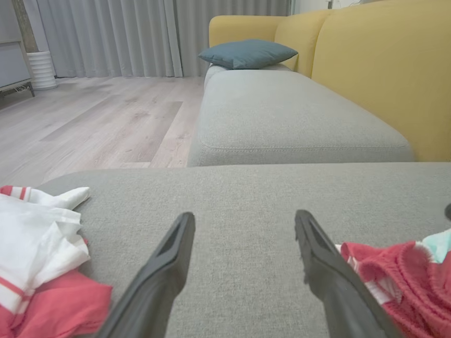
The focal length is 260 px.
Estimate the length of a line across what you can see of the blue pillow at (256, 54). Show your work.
True span ≈ 64.9 cm
Opposite edges: (199, 54), (296, 54)
Span in pixels = 296 - 199 = 97 px
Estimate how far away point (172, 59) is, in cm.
334.1
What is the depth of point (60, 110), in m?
2.019
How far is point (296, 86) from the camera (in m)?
1.042
